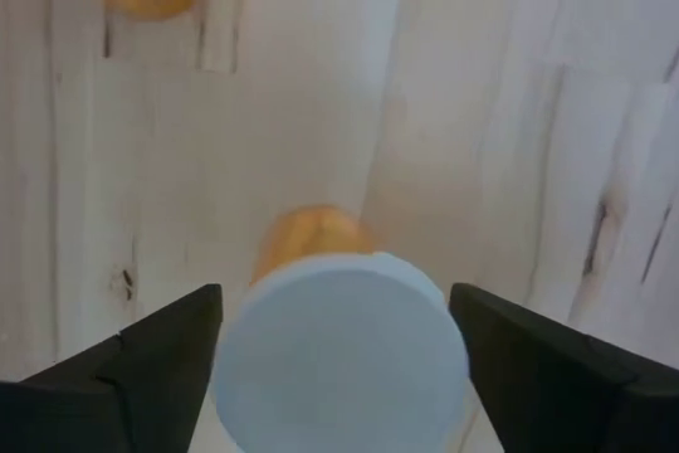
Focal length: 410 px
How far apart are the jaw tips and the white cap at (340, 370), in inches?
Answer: The white cap at (340, 370) lies roughly 1.6 in from the fingertips.
